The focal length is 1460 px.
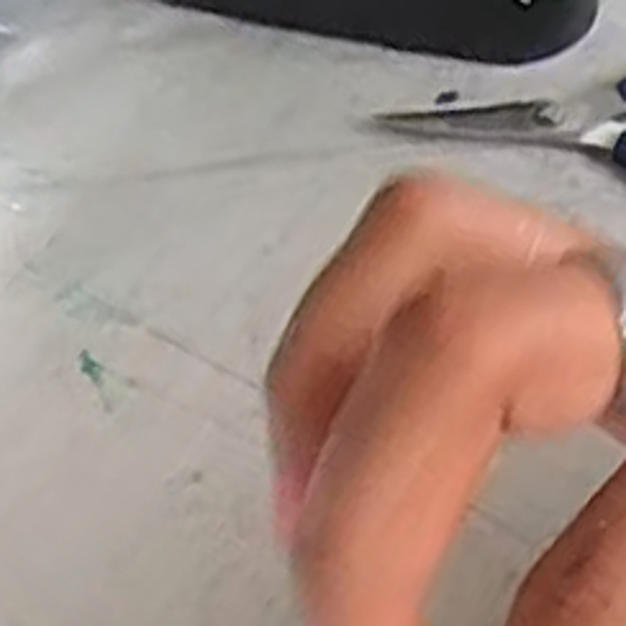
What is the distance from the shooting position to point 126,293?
0.496 meters

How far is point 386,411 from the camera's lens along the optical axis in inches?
6.41

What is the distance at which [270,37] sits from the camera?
570mm

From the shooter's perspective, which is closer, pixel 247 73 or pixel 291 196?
pixel 291 196

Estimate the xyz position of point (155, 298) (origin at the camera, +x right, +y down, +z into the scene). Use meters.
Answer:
(-0.053, -0.005, 0.492)

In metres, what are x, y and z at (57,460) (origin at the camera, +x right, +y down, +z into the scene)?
(-0.078, 0.045, 0.457)

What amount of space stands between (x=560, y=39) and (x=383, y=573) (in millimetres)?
393

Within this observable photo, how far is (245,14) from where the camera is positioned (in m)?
0.572

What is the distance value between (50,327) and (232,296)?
0.201 feet

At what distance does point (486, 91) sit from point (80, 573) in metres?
0.228

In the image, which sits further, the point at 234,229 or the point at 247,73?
the point at 247,73

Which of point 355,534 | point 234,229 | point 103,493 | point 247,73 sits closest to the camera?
point 355,534

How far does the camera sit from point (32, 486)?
452 mm

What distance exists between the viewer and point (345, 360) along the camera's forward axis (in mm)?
192

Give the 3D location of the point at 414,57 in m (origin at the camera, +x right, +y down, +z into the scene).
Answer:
(0.038, -0.096, 0.542)

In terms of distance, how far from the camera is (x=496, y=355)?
16.4cm

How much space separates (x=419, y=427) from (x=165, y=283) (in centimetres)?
34.0

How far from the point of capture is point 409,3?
0.531 meters

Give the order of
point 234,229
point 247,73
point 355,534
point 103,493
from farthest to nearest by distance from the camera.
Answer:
1. point 247,73
2. point 234,229
3. point 103,493
4. point 355,534

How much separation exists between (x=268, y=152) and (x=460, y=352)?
0.369m

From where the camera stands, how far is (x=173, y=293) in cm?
49.3

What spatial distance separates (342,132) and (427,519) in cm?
37.0
